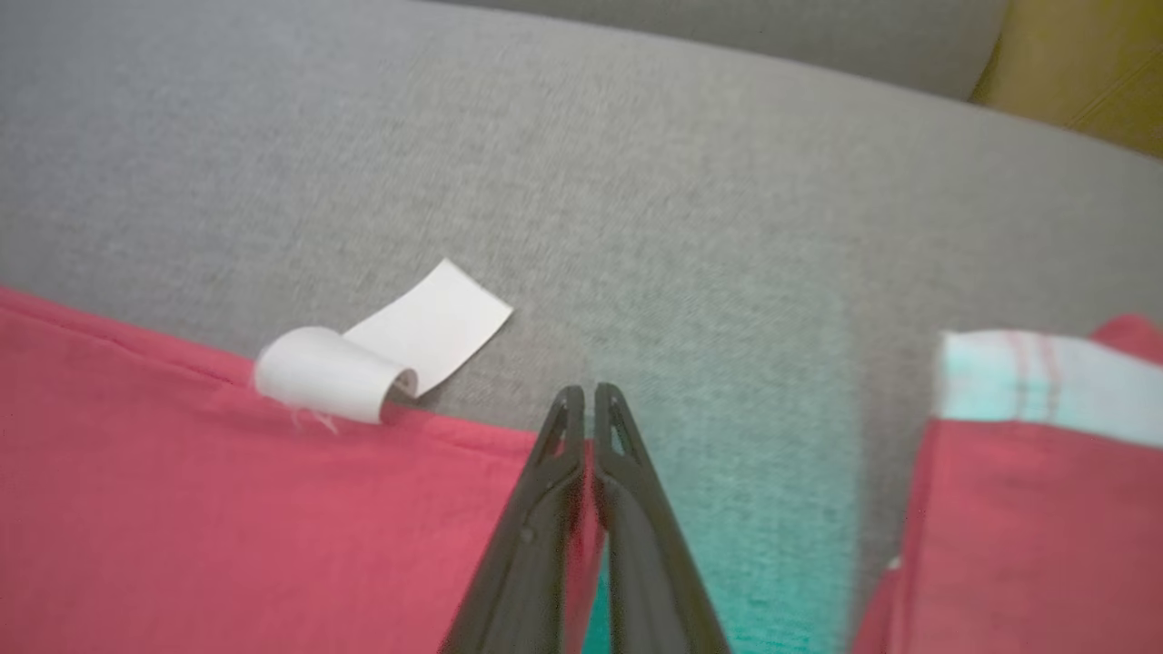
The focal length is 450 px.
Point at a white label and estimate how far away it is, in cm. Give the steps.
Pixel: (382, 360)
Endpoints: (281, 401), (500, 299)
Span in the image = sqrt((500 - 281)**2 + (401 - 299)**2) = 242 px
Real span ~ 5.5 cm
Distance = focal length * real span / span in the image = 450 * 5.5 / 242 = 10.2 cm
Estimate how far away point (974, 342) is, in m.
0.082
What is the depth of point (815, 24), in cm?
29.4
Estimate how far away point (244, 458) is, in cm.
9.7
